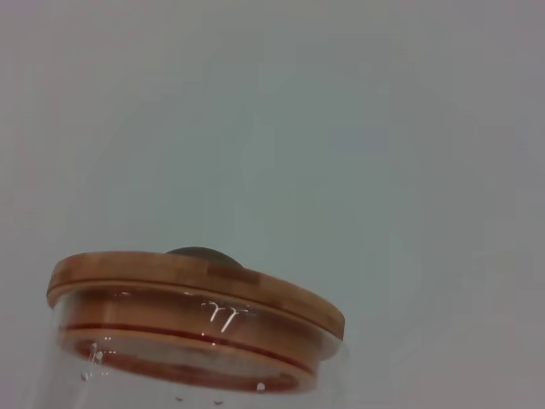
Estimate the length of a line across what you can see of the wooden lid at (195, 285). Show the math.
True size ≈ 12.6 cm
Endpoints: (54, 270), (323, 299)
Apparent size = √((323 − 54)² + (299 − 270)²) = 271 px
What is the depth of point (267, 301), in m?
0.251
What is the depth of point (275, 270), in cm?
42.5
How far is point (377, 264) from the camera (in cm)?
41.7
